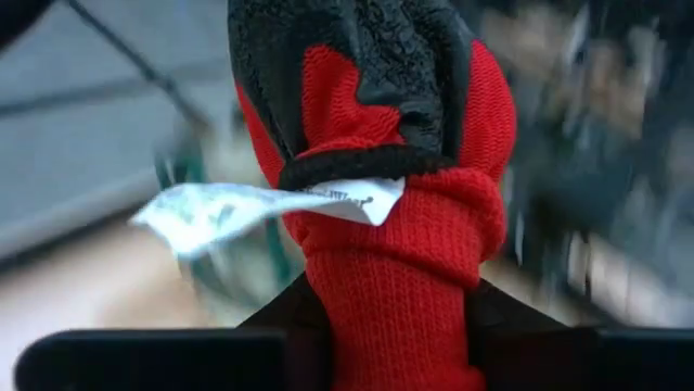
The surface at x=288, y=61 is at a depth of 8.1 centimetres.
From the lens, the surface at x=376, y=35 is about 8.1 centimetres away.
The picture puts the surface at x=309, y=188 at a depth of 7.4 centimetres.
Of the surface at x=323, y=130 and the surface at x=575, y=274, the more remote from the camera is the surface at x=575, y=274.
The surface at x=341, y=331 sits 6.5 centimetres from the camera.
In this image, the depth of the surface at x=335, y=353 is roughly 6.4 centimetres.
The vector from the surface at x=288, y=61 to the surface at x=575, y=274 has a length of 58.1 centimetres.
